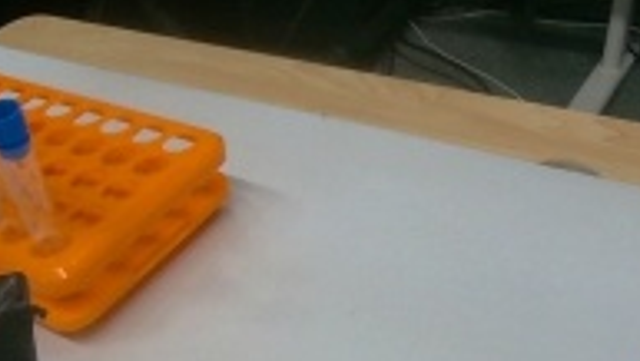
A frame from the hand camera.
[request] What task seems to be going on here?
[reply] Handling test tubes in a rack.
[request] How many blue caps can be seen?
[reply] Just one.
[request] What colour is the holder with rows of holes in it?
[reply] The holder is orange.
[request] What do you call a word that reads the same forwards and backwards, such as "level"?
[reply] It is called a palindrome.
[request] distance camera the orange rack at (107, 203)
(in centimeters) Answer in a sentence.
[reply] The orange rack at (107, 203) has a depth from the camera of 33.6 cm.
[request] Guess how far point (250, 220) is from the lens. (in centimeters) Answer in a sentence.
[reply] From the viewpoint of this photo, point (250, 220) is 39.3 cm away.
